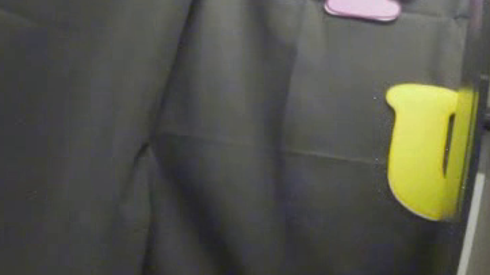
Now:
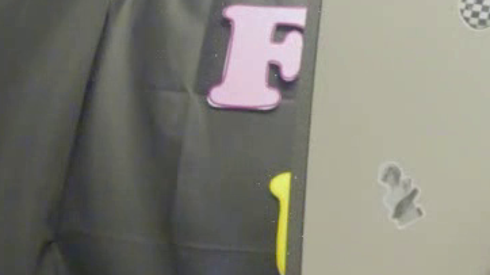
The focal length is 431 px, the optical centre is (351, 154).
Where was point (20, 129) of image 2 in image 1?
[125, 27]
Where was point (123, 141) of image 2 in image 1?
[234, 45]
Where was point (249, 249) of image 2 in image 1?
[361, 160]
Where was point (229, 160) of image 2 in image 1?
[345, 68]
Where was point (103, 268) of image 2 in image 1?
[201, 174]
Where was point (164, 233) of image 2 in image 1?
[272, 140]
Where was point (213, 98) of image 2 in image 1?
[330, 6]
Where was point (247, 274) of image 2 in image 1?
[356, 185]
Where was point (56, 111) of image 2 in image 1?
[162, 12]
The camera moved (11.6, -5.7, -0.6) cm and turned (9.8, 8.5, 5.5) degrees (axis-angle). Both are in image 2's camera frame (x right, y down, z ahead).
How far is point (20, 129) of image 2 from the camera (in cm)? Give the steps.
In image 1: (125, 27)
Lens distortion: too large to triangulate
Depth by eye ≈ 74.7 cm
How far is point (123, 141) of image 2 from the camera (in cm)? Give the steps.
In image 1: (234, 45)
Lens distortion: too large to triangulate
Depth by eye ≈ 94.6 cm
